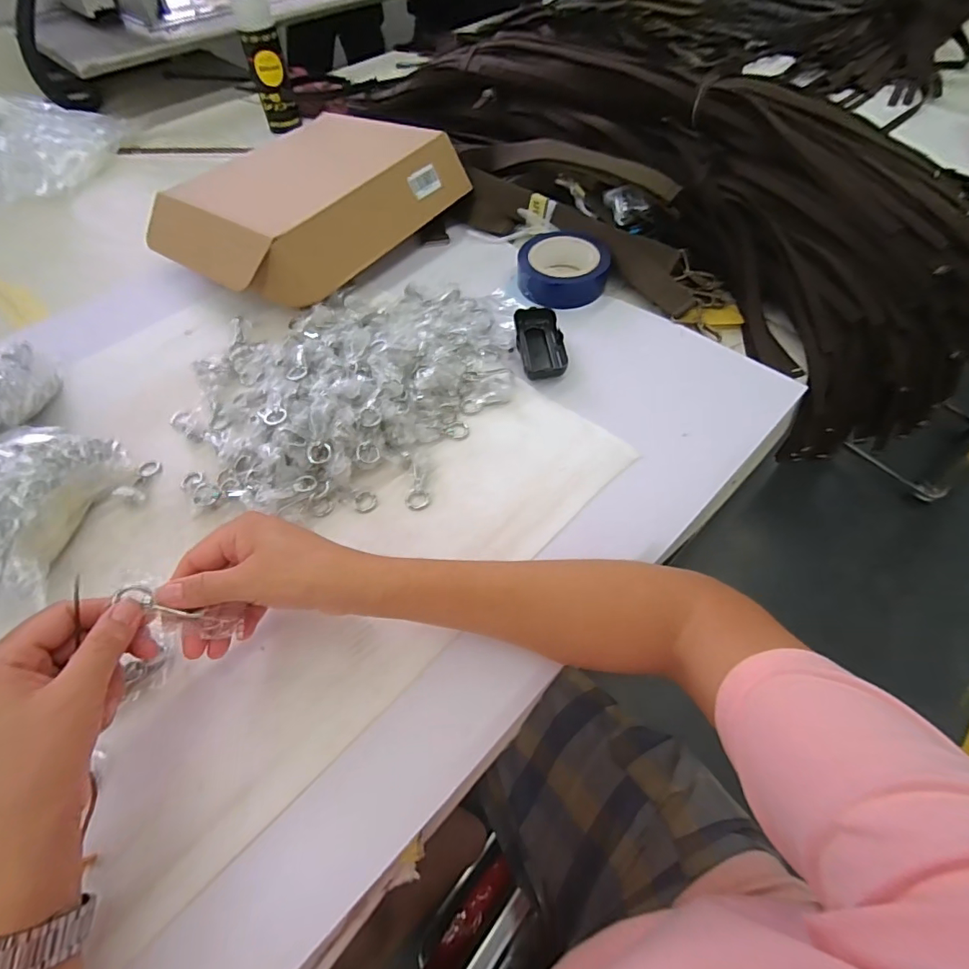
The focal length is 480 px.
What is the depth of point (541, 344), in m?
0.570
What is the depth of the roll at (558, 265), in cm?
65.2
